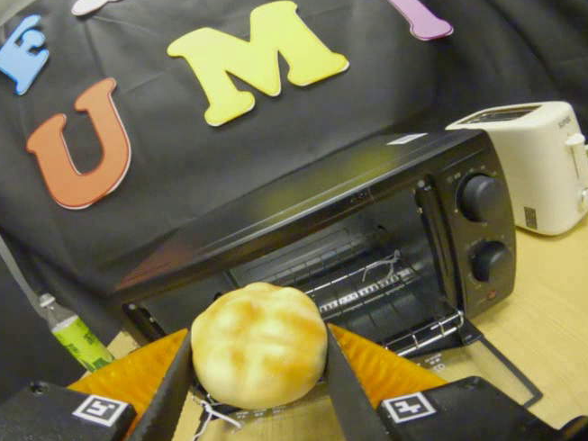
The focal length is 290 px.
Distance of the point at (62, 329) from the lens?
Approx. 308 mm.

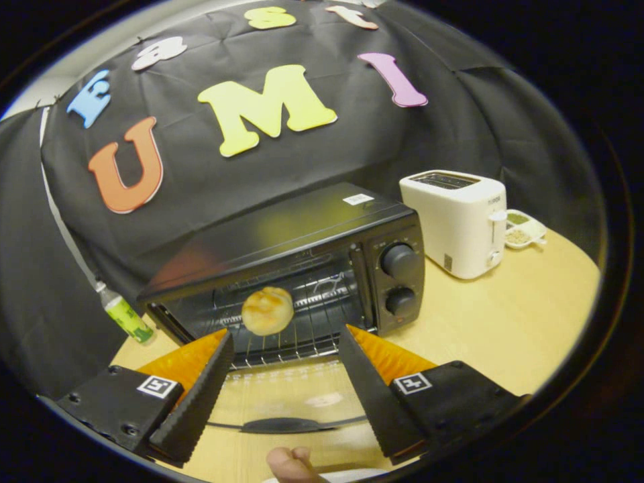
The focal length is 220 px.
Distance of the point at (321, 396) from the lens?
Approx. 202 mm.

